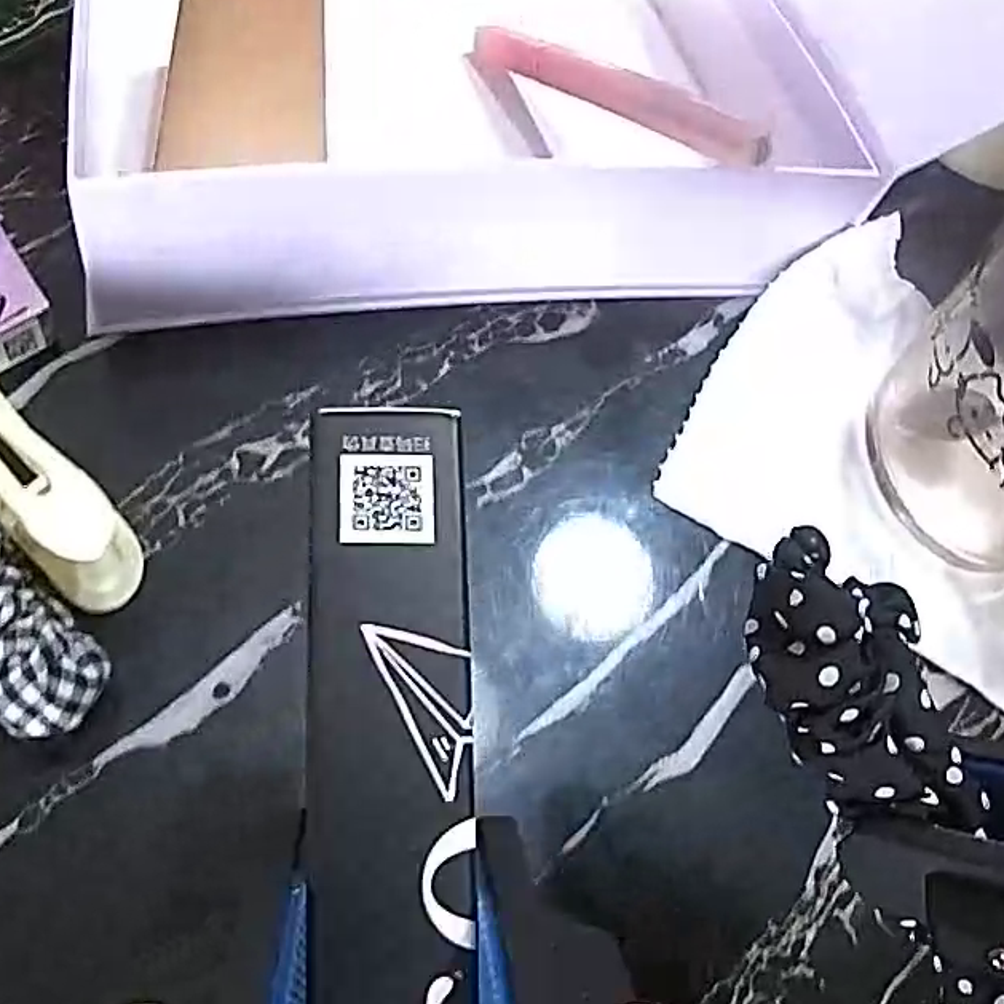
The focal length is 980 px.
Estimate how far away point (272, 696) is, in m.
0.224
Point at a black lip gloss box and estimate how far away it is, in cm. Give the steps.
Position in the image: (388, 677)
Endpoints: (309, 891), (471, 888)
Apparent size = √((471 − 309)² + (891 − 888)²) = 162 px
Actual size ≈ 1.8 cm
Distance from the camera = focal length × actual size ÷ apparent size = 980 × 1.8 ÷ 162 = 10.9 cm
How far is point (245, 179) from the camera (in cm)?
20.7
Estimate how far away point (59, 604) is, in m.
0.222
